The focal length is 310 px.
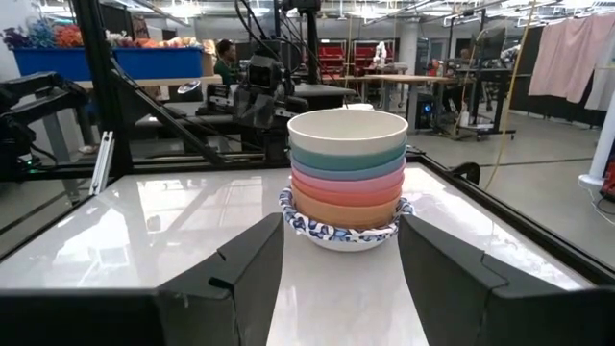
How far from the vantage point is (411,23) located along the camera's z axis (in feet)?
15.744

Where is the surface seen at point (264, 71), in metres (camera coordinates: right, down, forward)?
(-0.078, -0.179, 0.535)

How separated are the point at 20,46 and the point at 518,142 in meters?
4.750

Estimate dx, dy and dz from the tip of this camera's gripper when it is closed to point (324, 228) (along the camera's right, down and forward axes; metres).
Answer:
(0.007, 0.047, 0.277)

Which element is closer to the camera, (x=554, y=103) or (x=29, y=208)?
(x=29, y=208)

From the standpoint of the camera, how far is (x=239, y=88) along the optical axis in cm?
54.1

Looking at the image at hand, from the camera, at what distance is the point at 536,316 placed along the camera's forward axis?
1.89 inches

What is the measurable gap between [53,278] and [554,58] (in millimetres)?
5797

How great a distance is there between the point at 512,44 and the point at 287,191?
536.7cm

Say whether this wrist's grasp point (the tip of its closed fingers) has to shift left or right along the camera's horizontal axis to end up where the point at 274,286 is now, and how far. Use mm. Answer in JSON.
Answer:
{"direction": "left", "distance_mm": 21}

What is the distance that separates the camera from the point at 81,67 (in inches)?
68.13

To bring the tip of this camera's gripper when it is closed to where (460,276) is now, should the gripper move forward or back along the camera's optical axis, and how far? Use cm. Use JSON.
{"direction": "back", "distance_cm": 4.2}

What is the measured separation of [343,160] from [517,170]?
330.2 cm

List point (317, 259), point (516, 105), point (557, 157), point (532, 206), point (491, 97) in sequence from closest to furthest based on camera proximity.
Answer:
point (317, 259) < point (532, 206) < point (557, 157) < point (491, 97) < point (516, 105)

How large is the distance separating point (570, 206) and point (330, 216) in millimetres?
2719

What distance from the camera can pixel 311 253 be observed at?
0.397 meters

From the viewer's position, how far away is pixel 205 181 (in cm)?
65.2

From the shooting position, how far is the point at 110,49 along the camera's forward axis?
615 millimetres

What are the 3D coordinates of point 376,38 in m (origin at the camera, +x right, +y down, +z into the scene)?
(1.048, -2.158, 4.898)

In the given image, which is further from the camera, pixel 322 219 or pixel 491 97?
pixel 491 97

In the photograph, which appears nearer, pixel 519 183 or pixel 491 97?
pixel 519 183

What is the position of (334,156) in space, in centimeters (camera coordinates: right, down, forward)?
(2.8, -2.1, 34.5)

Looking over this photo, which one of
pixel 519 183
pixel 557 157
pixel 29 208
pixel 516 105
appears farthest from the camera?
pixel 516 105

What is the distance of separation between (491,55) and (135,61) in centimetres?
439.6

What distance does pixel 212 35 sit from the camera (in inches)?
170.54

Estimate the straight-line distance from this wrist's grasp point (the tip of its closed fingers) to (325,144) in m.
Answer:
0.240

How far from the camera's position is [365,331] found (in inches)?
11.18
